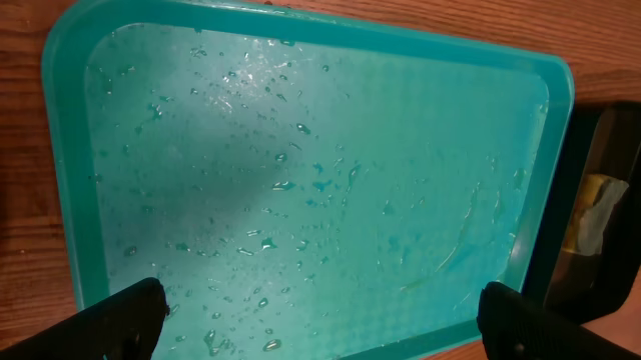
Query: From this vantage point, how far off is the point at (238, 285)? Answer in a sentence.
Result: Along the camera's viewing axis, the point at (238, 285) is 0.243 m out.
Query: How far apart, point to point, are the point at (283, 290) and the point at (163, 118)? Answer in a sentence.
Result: Measured in 3D, the distance from the point at (283, 290) to the point at (163, 118) is 0.155 m.
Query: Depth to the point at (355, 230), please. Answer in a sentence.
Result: From the viewpoint of this photo, the point at (355, 230) is 0.271 m away.
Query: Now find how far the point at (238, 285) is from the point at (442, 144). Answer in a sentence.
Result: The point at (442, 144) and the point at (238, 285) are 0.204 m apart.
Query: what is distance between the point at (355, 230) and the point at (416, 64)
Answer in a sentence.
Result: The segment joining the point at (355, 230) and the point at (416, 64) has a length of 0.140 m.
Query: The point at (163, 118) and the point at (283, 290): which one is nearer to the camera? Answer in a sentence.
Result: Measured from the camera, the closer of the point at (163, 118) and the point at (283, 290) is the point at (163, 118).
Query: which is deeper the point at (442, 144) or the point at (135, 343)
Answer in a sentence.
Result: As for the point at (442, 144) and the point at (135, 343), the farther away is the point at (442, 144).
